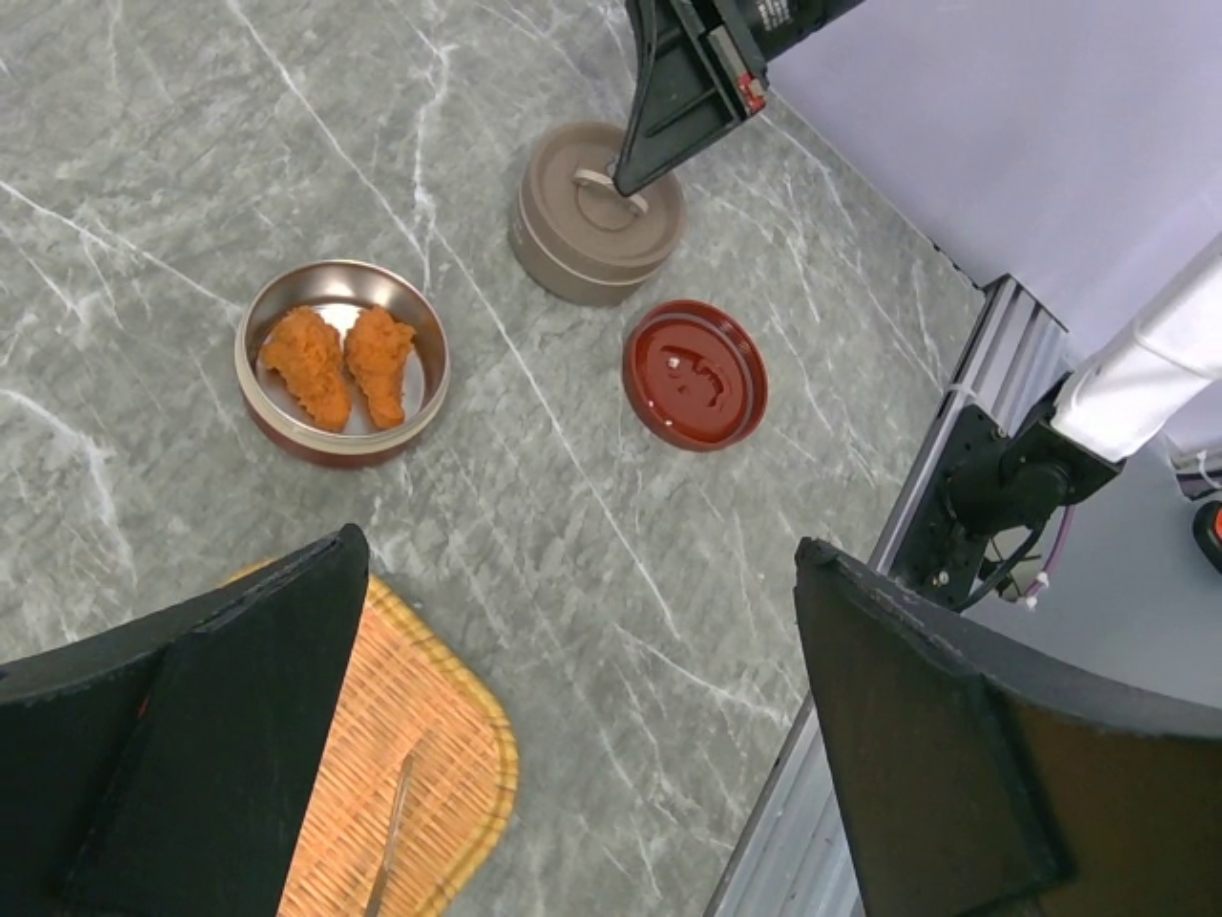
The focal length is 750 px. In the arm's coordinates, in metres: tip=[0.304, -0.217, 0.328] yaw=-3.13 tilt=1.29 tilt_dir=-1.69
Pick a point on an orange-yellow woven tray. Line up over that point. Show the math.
Orange-yellow woven tray: at (409, 696)
Going straight down, the gripper lands at: (387, 681)
Error right in the image ~ 0.013 m
Error up in the image ~ -0.007 m
Image right, in the arm's axes = (cos(yaw), sin(yaw)) = (cos(-3.13), sin(-3.13)) = (-1.000, -0.012)
Image up, in the arm's axes = (-sin(yaw), cos(yaw)) = (0.012, -1.000)
Move = error right * image right + error up * image up = 0.013 * (-1.000, -0.012) + (-0.007) * (0.012, -1.000) = (-0.013, 0.007) m
Goal = tip + move = (0.304, -0.217) + (-0.013, 0.007) = (0.291, -0.210) m
Distance to move = sqrt((-0.013)**2 + 0.007**2) = 0.015 m
Already lined up (within 0.02 m)? 0.015 < 0.02, so yes
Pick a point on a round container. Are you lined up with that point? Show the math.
Round container: at (337, 287)
Going straight down, the gripper lands at: (387, 681)
Error right in the image ~ -0.058 m
Error up in the image ~ 0.219 m
Image right, in the arm's axes = (cos(yaw), sin(yaw)) = (cos(-3.13), sin(-3.13)) = (-1.000, -0.012)
Image up, in the arm's axes = (-sin(yaw), cos(yaw)) = (0.012, -1.000)
Move = error right * image right + error up * image up = -0.058 * (-1.000, -0.012) + 0.219 * (0.012, -1.000) = (0.061, -0.218) m
Goal = tip + move = (0.304, -0.217) + (0.061, -0.218) = (0.365, -0.435) m
Distance to move = sqrt(0.061**2 + (-0.218)**2) = 0.226 m
Lined up (within 0.02 m)? 0.226 >= 0.02, so no
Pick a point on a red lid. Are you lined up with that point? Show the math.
Red lid: at (694, 367)
Going straight down, the gripper lands at: (387, 681)
Error right in the image ~ 0.200 m
Error up in the image ~ 0.240 m
Image right, in the arm's axes = (cos(yaw), sin(yaw)) = (cos(-3.13), sin(-3.13)) = (-1.000, -0.012)
Image up, in the arm's axes = (-sin(yaw), cos(yaw)) = (0.012, -1.000)
Move = error right * image right + error up * image up = 0.200 * (-1.000, -0.012) + 0.240 * (0.012, -1.000) = (-0.197, -0.242) m
Goal = tip + move = (0.304, -0.217) + (-0.197, -0.242) = (0.107, -0.459) m
Distance to move = sqrt((-0.197)**2 + (-0.242)**2) = 0.312 m
Lined up (within 0.02 m)? 0.312 >= 0.02, so no
